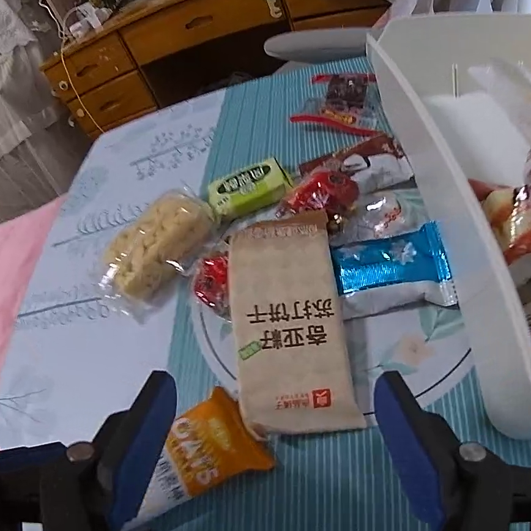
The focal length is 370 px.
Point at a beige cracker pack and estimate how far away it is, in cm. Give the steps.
Pixel: (288, 322)
Endpoints: (234, 339), (342, 318)
Apparent size = sqrt((342 - 234)^2 + (339 - 318)^2) = 110 px
Actual size: about 5.8 cm
Depth = focal length * actual size / apparent size = 370 * 5.8 / 110 = 19.5 cm
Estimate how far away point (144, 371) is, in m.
0.24
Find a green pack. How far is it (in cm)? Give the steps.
Pixel: (251, 184)
Endpoints: (210, 206), (286, 174)
Apparent size = sqrt((286 - 210)^2 + (206 - 174)^2) = 82 px
Actual size: about 6.4 cm
Depth = focal length * actual size / apparent size = 370 * 6.4 / 82 = 28.9 cm
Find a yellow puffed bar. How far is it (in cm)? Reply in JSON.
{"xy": [154, 246], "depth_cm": 26.1}
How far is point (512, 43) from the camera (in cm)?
24.8
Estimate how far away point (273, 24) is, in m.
0.91
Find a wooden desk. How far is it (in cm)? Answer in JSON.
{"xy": [211, 17], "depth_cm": 88.1}
